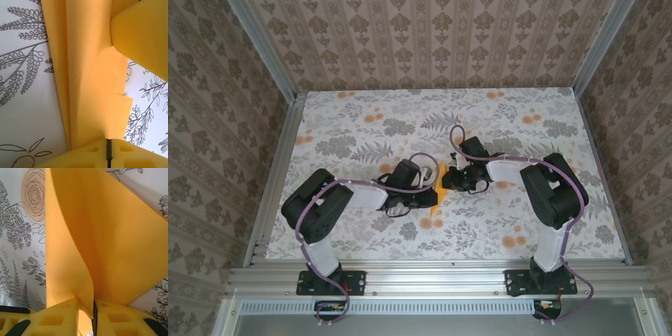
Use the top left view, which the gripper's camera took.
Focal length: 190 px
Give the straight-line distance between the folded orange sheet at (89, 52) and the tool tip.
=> The gap is 48 millimeters.
